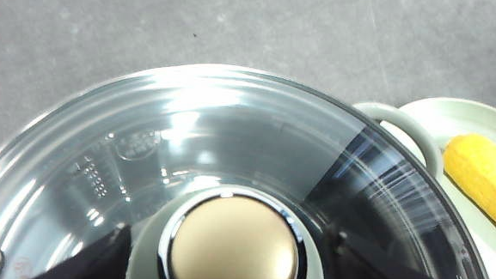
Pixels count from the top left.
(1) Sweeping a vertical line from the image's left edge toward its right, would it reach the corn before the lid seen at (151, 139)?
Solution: no
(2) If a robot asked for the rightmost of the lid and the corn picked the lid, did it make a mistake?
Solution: yes
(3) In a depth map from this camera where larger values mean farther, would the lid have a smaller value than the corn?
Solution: yes
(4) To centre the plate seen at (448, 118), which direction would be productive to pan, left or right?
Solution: right
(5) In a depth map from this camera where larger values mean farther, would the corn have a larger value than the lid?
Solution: yes
